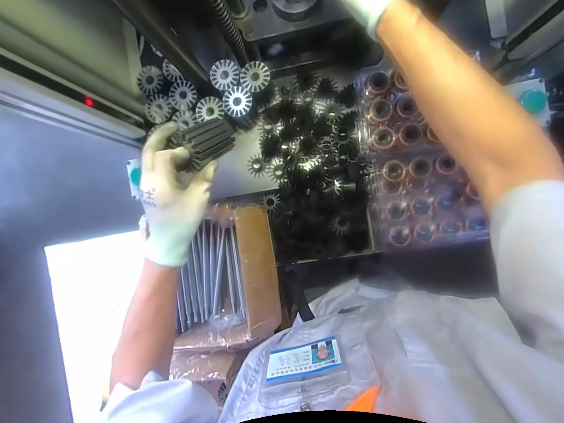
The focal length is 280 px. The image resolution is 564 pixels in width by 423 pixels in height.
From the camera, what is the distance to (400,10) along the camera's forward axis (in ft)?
0.918

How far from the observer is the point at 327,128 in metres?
0.523

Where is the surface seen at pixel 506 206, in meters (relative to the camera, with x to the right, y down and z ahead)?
(0.205, -0.004, 0.252)

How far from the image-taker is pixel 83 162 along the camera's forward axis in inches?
70.96

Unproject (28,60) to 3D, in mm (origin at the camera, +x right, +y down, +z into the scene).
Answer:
(-302, -180, 328)

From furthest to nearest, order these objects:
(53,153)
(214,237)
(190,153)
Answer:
(53,153), (214,237), (190,153)

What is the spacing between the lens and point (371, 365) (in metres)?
0.297

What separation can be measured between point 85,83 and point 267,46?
319 millimetres

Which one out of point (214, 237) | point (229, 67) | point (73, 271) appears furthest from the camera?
point (73, 271)

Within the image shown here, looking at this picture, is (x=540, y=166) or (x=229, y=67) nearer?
(x=540, y=166)

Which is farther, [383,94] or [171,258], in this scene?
[383,94]

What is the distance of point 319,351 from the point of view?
1.108ft

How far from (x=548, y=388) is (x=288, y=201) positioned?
0.423m

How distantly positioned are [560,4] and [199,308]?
807 millimetres

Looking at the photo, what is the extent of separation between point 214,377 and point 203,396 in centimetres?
21.7

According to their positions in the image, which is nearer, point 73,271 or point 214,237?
point 214,237

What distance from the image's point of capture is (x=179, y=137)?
0.338m

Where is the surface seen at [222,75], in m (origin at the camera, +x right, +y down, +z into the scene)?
(-0.107, -0.246, 0.498)

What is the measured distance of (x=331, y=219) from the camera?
55.1cm

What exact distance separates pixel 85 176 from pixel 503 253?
221.8cm

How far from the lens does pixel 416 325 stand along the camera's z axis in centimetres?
31.7

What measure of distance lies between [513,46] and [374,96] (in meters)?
0.201

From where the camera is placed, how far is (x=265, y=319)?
585 millimetres
